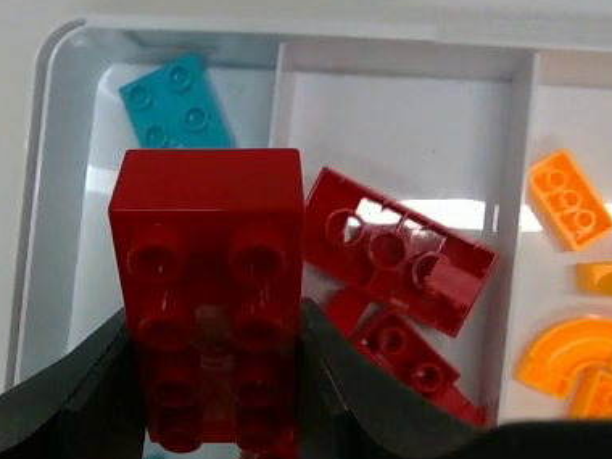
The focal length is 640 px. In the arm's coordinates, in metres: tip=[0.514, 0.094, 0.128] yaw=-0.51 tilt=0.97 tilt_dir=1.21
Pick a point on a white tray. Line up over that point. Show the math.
White tray: pixel (432, 108)
Where the gripper would land: (222, 312)
Offset right in the picture ≈ 0.056 m
Offset up in the picture ≈ 0.069 m
Picture right, in the arm's axes = (cos(yaw), sin(yaw)) = (cos(-0.51), sin(-0.51)) = (0.873, -0.488)
Picture up, in the arm's axes = (-sin(yaw), cos(yaw)) = (0.488, 0.873)
Move = offset right · picture right + offset up · picture up = 0.056 · (0.873, -0.488) + 0.069 · (0.488, 0.873) = (0.083, 0.033) m
Target = tip + move = (0.514, 0.094) + (0.083, 0.033) = (0.597, 0.127) m
Length of the move = √(0.083² + 0.033²) = 0.089 m
Lined up before the move (within 0.02 m)? 0.089 ≥ 0.02, so no
